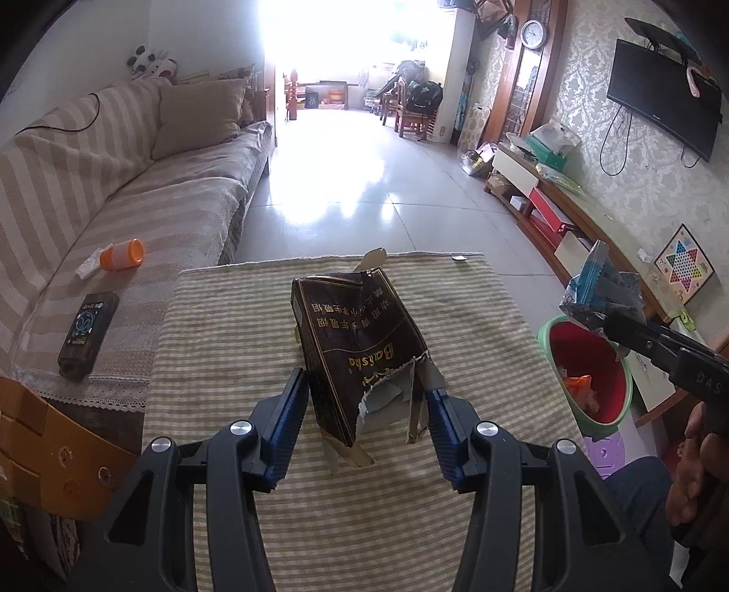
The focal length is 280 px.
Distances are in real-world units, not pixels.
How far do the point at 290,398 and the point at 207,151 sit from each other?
1307 millimetres

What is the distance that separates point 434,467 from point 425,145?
9.641 feet

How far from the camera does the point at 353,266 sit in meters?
0.430

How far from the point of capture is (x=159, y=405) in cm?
24.5

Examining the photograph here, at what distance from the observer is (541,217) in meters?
1.286

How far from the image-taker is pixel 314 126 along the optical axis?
103.25 inches

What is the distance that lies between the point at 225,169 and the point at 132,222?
15.73 inches

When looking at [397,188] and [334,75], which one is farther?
[334,75]

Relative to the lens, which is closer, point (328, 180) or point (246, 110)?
point (246, 110)

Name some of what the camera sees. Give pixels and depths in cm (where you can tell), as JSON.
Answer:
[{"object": "low TV cabinet", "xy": [570, 205], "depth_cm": 106.5}, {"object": "bin", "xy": [588, 364], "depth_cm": 45.8}, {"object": "dark box", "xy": [89, 334]}, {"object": "torn dark brown cigarette carton", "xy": [360, 346], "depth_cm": 11.4}, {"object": "striped sofa", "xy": [91, 218]}, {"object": "striped table", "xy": [219, 337], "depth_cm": 31.8}]

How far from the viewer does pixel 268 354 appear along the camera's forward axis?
1.028 ft

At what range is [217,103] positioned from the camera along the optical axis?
3.164ft

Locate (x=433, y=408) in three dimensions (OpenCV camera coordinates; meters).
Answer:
(0.025, 0.037, 0.094)

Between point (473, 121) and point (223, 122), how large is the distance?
7.814 feet

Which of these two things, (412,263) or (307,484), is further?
(412,263)

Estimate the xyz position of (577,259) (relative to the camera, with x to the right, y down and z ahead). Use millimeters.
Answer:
(1041, -232, 1074)

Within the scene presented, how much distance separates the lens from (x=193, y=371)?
0.282 metres

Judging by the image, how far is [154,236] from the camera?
0.531m
